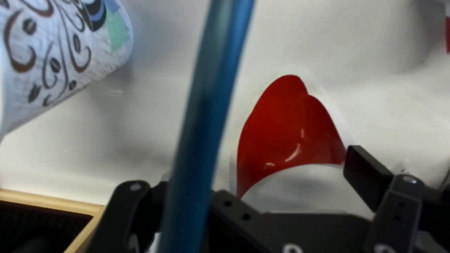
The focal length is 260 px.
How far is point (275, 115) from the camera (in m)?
0.191
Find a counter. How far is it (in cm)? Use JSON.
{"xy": [386, 102], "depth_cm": 17.9}
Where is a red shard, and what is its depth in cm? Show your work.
Location: (284, 133)
Opposite edges: (238, 144), (328, 114)
Size in pixels = √((328 − 238)² + (144 − 114)²) = 95 px
Actual size ≈ 7.1 cm
Distance = focal length × actual size / size in pixels = 260 × 7.1 / 95 = 19.4 cm
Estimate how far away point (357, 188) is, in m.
0.146
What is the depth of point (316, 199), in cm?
21.8
